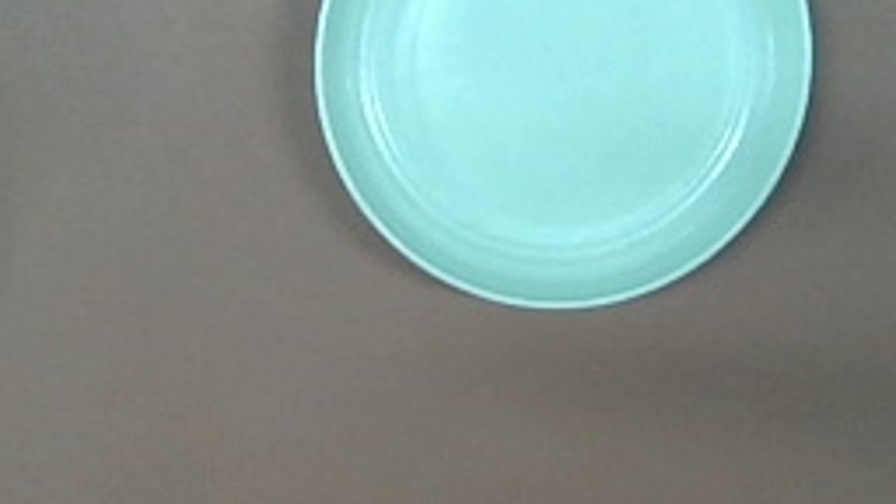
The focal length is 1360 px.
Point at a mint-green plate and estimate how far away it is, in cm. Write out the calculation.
Position in the image: (565, 19)
Edge pixels: (316, 59), (810, 59)
Apparent span = 810 - 316 = 494 px
Physical span ≈ 20.1 cm
Depth = focal length * physical span / apparent span = 1360 * 20.1 / 494 = 55.3 cm
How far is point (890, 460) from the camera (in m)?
0.610
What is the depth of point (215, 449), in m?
0.620
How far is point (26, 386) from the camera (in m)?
0.616
